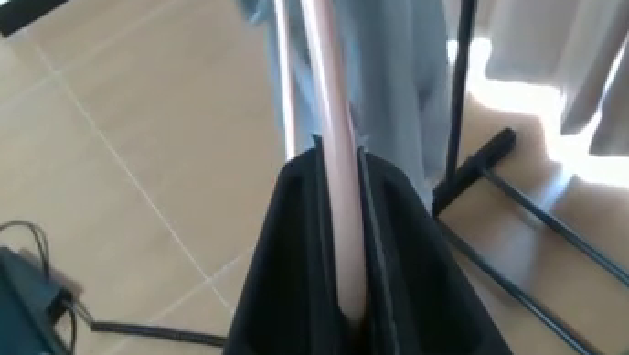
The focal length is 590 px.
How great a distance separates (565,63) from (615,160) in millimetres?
218

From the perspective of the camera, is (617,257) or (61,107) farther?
(61,107)

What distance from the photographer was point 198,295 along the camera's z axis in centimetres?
114.5

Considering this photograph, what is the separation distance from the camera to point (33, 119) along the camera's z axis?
1.451 m

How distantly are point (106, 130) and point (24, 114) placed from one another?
25.0 centimetres

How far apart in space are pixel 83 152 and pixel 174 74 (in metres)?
0.284

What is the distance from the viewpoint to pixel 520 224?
1.084m

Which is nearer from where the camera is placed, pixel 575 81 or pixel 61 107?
pixel 575 81

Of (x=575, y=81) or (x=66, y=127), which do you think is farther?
(x=66, y=127)

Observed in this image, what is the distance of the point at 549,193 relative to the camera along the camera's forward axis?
1100mm

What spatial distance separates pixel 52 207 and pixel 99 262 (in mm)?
200

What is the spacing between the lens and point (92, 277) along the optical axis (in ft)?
3.952

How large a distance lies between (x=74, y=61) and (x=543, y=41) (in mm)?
1129

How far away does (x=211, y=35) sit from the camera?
147.3cm

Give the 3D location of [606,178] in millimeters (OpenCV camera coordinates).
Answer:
(526, 1, 1091)

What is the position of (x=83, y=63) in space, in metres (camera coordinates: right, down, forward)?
(-0.593, -0.293, 1.513)

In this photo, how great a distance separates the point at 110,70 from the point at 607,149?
113.1 cm

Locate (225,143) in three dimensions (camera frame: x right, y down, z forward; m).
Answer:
(-0.196, -0.075, 1.310)

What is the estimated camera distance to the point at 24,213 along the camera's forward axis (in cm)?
131.6

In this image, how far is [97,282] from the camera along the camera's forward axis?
1197mm

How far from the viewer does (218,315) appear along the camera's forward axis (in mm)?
1119
